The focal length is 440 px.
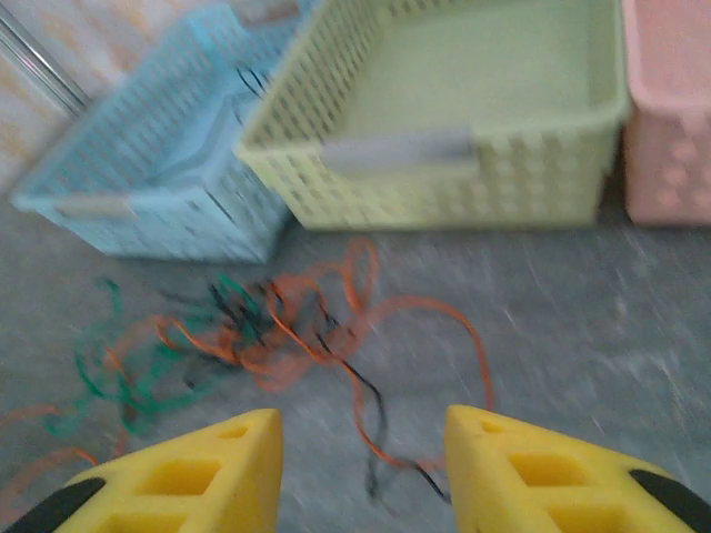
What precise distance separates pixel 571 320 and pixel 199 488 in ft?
0.648

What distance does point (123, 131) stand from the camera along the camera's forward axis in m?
0.417

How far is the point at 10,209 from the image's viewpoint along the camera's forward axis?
0.547 metres

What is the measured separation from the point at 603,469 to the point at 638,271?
0.190 meters

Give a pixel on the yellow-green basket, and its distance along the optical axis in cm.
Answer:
[446,166], 22.2 cm

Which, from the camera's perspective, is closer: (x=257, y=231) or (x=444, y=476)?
(x=444, y=476)

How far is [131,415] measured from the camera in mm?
283

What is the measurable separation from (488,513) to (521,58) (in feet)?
1.205

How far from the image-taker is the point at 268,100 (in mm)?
288

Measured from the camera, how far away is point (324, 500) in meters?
0.210

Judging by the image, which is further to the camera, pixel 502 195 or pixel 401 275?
pixel 401 275

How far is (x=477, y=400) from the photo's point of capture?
0.695ft

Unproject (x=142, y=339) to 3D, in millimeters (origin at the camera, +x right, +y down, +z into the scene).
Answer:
(-162, 57, 321)

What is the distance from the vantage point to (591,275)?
0.746 feet

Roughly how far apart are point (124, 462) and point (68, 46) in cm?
76.7

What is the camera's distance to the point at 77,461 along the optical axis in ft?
0.908

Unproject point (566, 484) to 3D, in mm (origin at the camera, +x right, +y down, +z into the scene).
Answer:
(34, 37, 71)

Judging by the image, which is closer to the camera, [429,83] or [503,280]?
[503,280]
